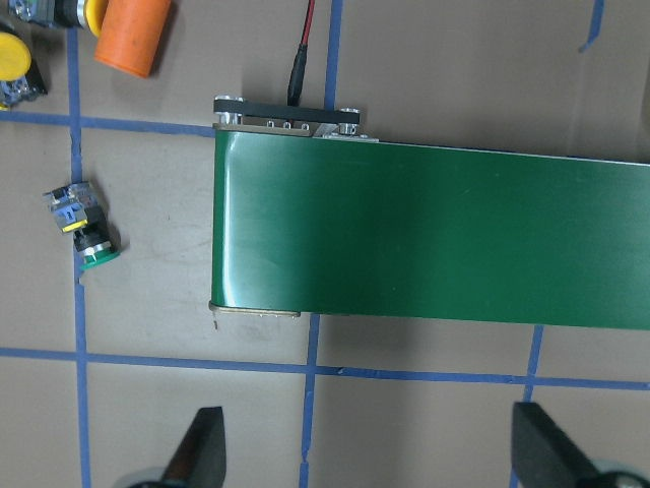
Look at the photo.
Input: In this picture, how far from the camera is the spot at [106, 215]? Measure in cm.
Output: Approximately 49.3 cm
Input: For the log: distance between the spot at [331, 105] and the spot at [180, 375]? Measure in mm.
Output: Approximately 330 mm
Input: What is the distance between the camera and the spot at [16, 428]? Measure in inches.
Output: Approximately 20.6 in
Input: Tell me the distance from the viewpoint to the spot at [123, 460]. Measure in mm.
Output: Approximately 528 mm
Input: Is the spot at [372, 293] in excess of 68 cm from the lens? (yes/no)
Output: No
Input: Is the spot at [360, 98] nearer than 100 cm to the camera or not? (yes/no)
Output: Yes
